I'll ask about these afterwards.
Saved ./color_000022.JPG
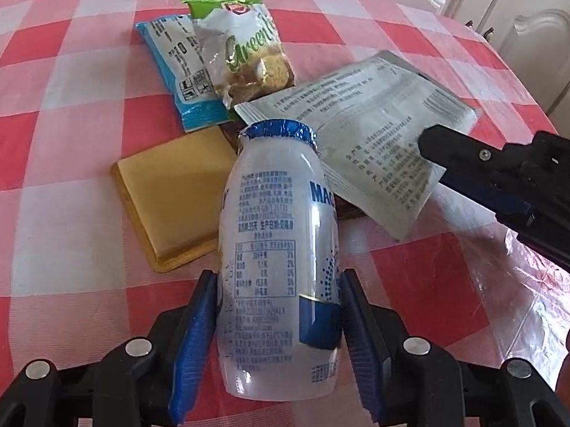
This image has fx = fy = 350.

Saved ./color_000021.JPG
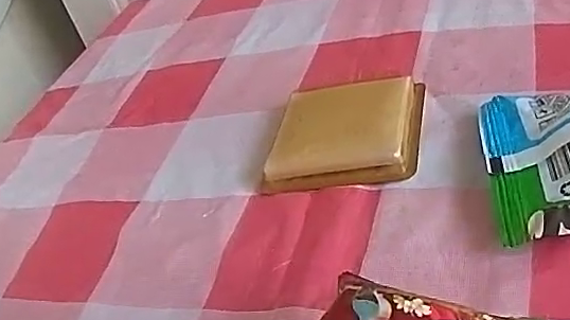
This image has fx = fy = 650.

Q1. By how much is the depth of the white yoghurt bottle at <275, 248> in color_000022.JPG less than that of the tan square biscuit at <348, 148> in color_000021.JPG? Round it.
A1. 15 cm

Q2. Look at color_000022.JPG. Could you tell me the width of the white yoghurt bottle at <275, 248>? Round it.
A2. 4 cm

